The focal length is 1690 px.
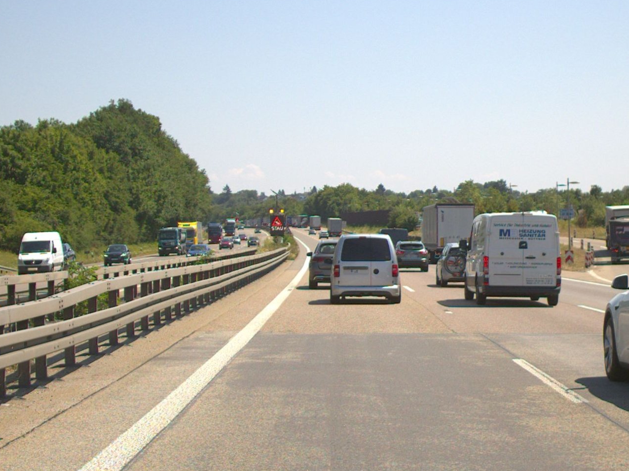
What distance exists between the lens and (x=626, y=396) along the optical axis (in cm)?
1641

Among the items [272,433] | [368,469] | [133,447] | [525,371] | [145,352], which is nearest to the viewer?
[368,469]

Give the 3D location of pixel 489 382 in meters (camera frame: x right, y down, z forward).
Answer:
(1.88, 1.57, 18.14)

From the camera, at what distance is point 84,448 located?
12.6 meters

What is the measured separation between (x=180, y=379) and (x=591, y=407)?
5.24m

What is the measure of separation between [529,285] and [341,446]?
27607mm

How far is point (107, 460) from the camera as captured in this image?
11.8 meters

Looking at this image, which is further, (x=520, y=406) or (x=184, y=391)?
(x=184, y=391)

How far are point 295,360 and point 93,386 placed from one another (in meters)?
3.60

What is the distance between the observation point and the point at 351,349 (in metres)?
23.2

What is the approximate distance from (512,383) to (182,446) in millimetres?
6374

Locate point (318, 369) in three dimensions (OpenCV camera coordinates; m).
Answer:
(0.05, 1.57, 19.85)

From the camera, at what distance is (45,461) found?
38.7 feet

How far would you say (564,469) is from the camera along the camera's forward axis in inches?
439

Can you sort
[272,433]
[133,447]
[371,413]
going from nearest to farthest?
[133,447] → [272,433] → [371,413]

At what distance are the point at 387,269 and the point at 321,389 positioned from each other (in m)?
24.0

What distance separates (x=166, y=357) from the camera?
2225 centimetres

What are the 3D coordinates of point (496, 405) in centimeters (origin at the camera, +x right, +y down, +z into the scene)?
(169, 157, 1560)

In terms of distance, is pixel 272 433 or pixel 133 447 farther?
pixel 272 433

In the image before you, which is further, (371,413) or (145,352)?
(145,352)

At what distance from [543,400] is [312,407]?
230cm

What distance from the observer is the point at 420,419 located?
14.4 m

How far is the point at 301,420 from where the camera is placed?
47.2 feet
